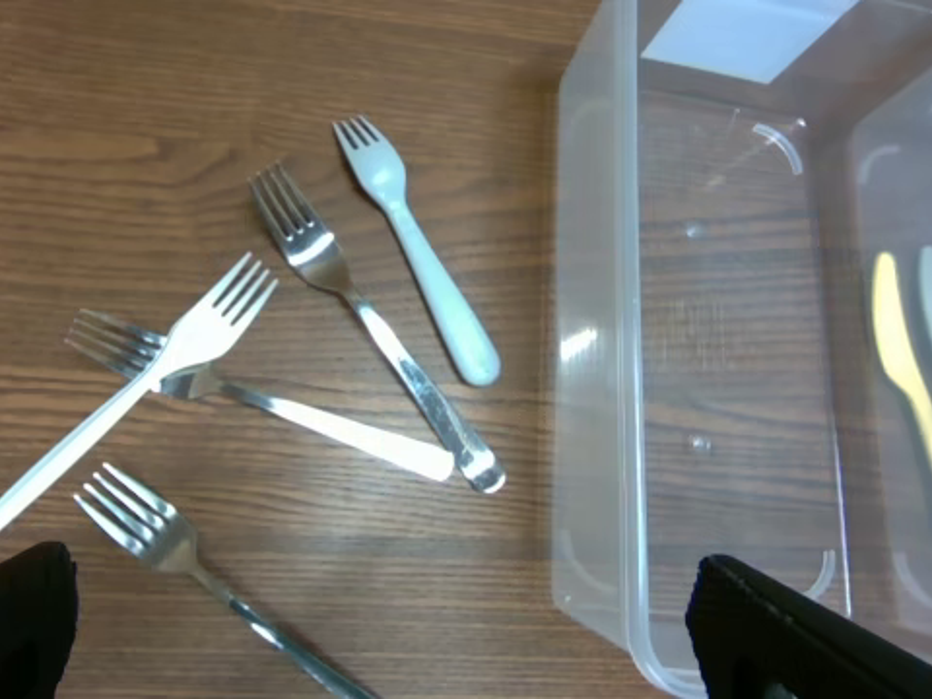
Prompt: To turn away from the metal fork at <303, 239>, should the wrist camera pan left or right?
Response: right

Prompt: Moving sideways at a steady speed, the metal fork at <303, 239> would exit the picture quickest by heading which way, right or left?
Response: left

